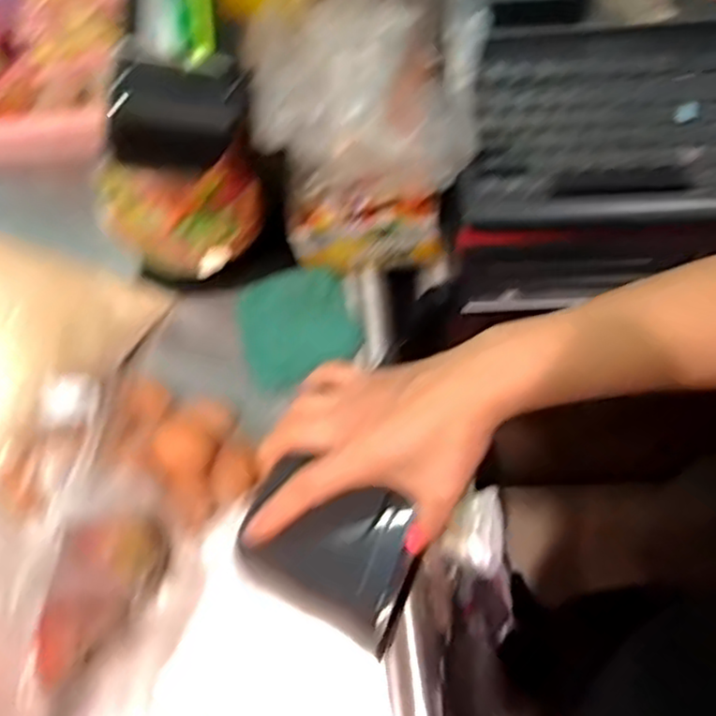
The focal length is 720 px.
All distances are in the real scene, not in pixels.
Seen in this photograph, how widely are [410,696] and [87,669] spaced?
249mm

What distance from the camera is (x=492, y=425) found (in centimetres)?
42.0

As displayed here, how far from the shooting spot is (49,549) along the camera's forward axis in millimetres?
483

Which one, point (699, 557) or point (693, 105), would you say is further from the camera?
point (699, 557)

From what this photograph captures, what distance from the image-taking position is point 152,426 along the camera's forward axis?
21.99 inches

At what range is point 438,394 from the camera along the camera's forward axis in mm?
421

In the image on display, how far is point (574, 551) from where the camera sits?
1.38m

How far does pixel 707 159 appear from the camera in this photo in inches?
21.61

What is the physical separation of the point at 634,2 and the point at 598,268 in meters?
0.22

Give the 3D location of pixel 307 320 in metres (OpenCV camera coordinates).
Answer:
(-0.045, -0.036, 0.634)

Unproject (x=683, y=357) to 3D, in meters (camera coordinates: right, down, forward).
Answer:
(0.174, -0.002, 0.394)

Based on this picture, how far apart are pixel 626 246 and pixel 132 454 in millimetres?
428

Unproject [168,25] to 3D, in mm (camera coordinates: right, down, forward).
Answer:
(-133, -234, 476)

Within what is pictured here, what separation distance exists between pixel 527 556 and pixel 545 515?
0.08 metres

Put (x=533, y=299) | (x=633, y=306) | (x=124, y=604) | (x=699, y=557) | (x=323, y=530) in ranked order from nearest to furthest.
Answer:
(x=633, y=306), (x=323, y=530), (x=124, y=604), (x=533, y=299), (x=699, y=557)

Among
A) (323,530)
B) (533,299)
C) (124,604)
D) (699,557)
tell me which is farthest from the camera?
(699,557)

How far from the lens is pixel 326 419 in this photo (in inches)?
17.64

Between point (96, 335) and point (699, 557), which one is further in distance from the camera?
point (699, 557)

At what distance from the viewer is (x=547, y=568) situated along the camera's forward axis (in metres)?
1.39

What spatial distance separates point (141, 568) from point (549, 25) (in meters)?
0.53

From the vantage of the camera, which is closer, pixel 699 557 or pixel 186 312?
pixel 186 312

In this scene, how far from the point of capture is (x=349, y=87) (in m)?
0.51

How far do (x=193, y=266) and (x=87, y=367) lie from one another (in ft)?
0.40
